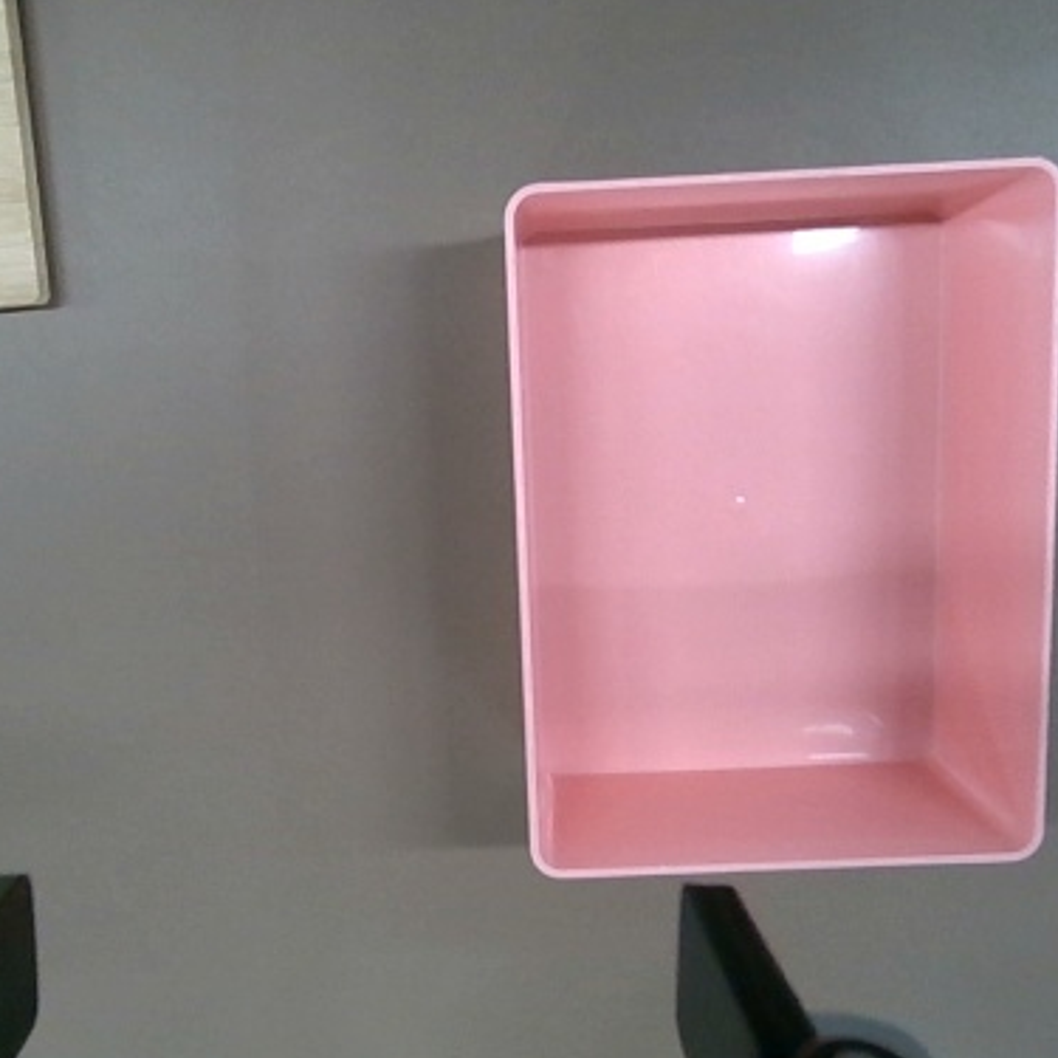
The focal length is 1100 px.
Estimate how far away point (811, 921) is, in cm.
62.4
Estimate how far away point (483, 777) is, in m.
0.62
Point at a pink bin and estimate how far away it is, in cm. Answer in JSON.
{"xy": [785, 376], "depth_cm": 57.9}
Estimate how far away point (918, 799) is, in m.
0.57
